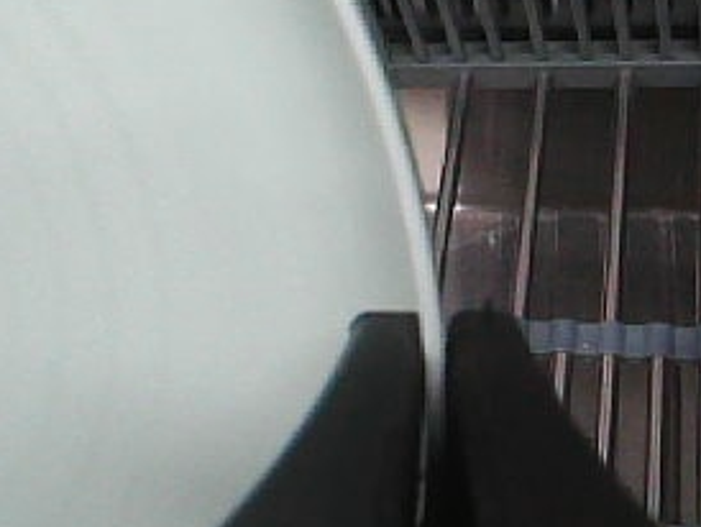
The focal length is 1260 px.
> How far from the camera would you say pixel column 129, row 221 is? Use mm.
155 millimeters
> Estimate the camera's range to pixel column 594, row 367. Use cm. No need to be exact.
47 centimeters
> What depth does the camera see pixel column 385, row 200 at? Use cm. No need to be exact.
14 centimeters
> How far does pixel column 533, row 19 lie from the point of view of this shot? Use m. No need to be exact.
0.50 meters
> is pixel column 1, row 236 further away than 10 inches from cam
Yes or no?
no
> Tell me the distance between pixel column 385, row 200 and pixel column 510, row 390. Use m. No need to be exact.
0.04 meters
